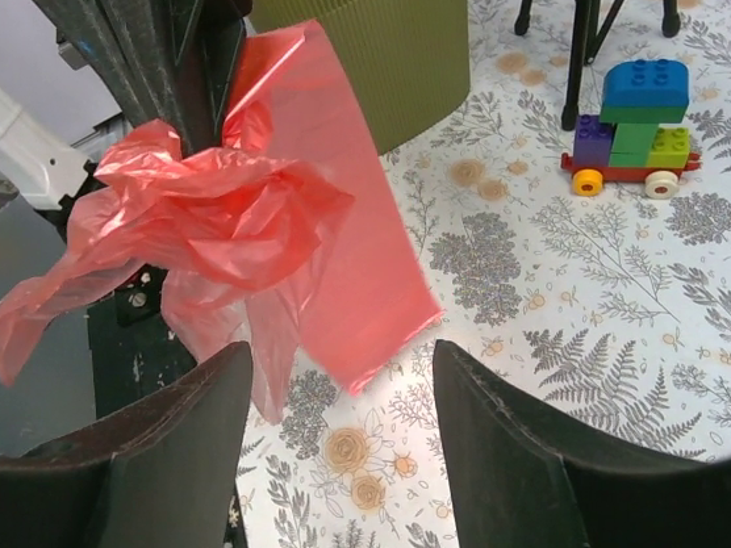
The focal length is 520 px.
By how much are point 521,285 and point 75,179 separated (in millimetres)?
458

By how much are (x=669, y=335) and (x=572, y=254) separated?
0.11 meters

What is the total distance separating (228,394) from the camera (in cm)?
11.9

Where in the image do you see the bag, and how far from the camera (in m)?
[228, 229], 0.122 m

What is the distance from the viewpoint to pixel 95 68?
0.473 ft

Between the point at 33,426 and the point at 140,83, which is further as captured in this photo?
the point at 33,426

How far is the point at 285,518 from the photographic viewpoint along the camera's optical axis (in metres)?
0.44

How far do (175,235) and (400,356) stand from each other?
391 mm

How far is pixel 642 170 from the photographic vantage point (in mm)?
500

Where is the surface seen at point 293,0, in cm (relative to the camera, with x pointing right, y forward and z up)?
(-6.3, 45.4, 24.0)

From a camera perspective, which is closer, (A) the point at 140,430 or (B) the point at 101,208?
(A) the point at 140,430

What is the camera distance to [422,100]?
597 millimetres

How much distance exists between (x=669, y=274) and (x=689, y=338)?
63 mm

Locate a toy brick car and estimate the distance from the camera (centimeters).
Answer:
(629, 129), 46.0 centimeters

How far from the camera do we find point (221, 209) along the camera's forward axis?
0.392 ft

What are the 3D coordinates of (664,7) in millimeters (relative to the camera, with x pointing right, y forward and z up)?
(333, 589, 297)

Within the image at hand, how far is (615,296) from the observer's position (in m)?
0.47

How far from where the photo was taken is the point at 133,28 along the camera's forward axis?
0.14 metres

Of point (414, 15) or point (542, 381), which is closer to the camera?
point (542, 381)
